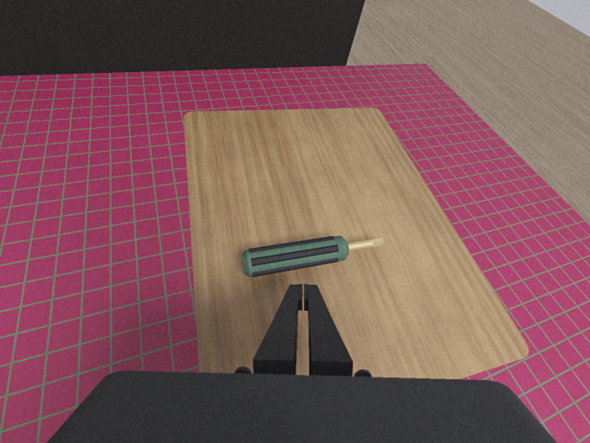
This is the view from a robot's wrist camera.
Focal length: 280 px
<question>For this image, determine the depth of pixel (141, 89).</question>
<answer>Around 30.7 cm.</answer>
<question>Tell me how far into the scene the screwdriver at (301, 254) sits, measured from the camera.</question>
<answer>Around 20.0 cm.</answer>
<question>How far does the screwdriver at (301, 254) sit from pixel (375, 135)?</question>
<answer>Around 19.3 cm.</answer>
